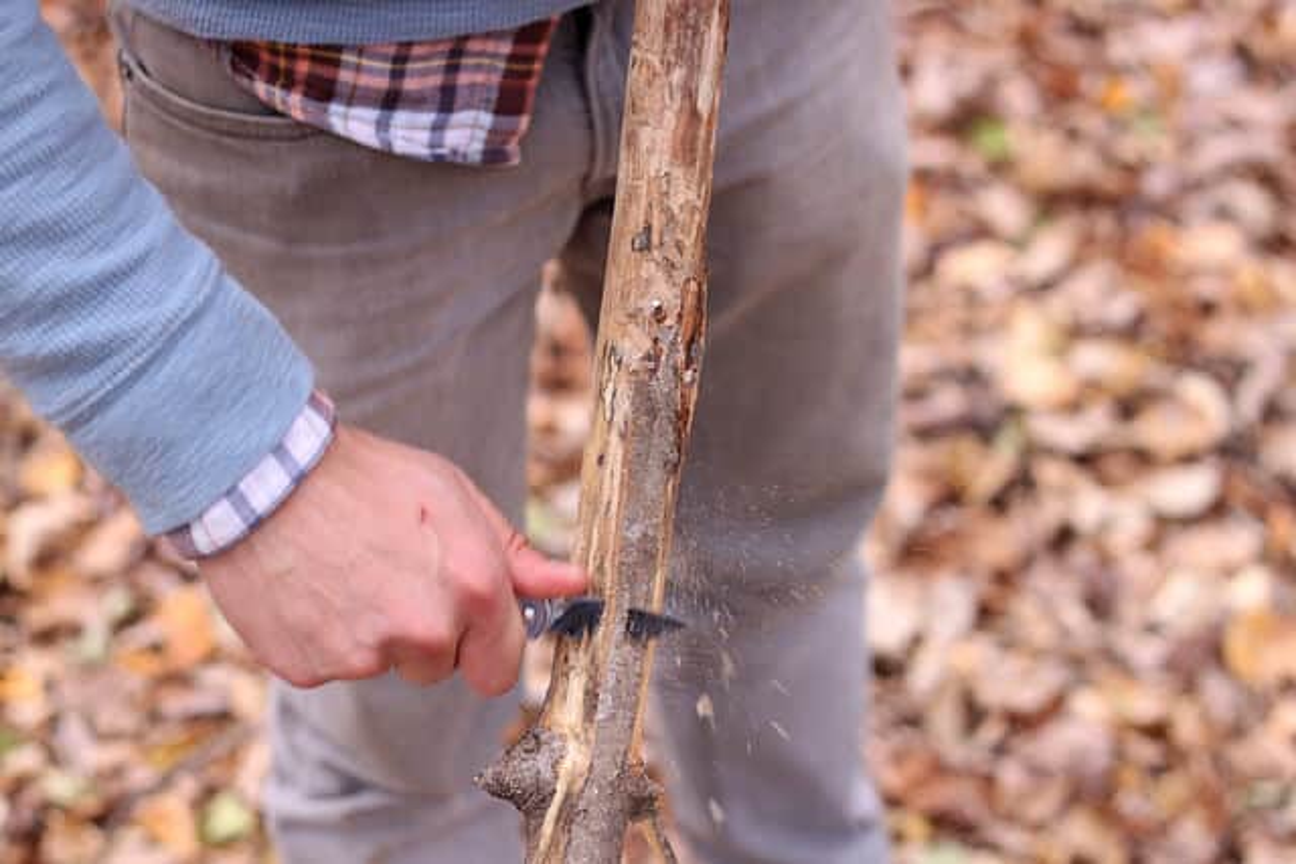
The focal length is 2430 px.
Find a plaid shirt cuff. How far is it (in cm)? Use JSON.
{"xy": [260, 484], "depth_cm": 85.5}
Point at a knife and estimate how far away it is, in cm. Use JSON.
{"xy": [588, 618], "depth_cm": 91.5}
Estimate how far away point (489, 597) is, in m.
0.88
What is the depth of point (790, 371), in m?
1.16
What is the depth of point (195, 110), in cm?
97.7
